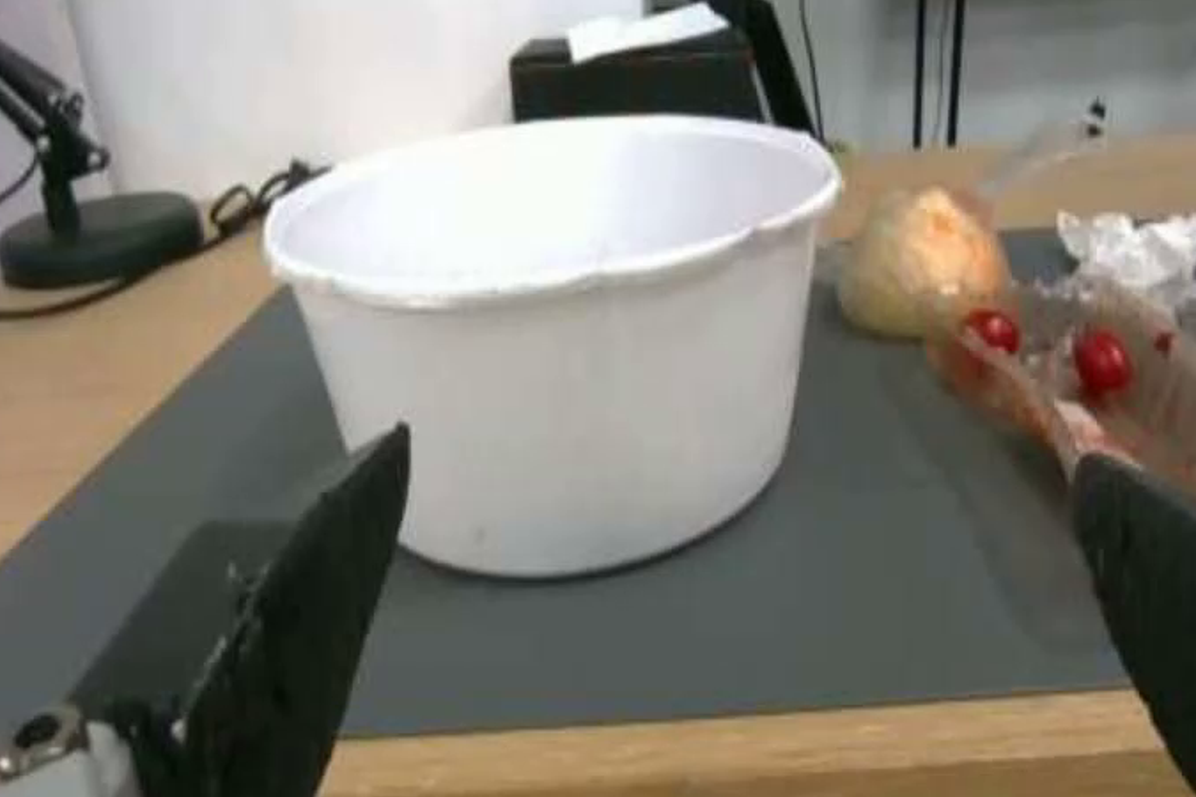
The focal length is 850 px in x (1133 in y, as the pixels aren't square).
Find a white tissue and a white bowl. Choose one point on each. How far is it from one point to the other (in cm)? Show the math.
White tissue: pixel (1152, 259), depth ≈ 43.5 cm
White bowl: pixel (567, 298), depth ≈ 24.4 cm
Difference in the image plane ≈ 28.2 cm
Depth difference = 43.5 - 24.4 = 19.1 cm
Total distance = sqrt(difference in the image plane^2 + depth difference^2) = sqrt(28.2^2 + 19.1^2) = 34.1 cm
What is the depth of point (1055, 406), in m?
0.309
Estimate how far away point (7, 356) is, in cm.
51.0
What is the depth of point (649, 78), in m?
0.651
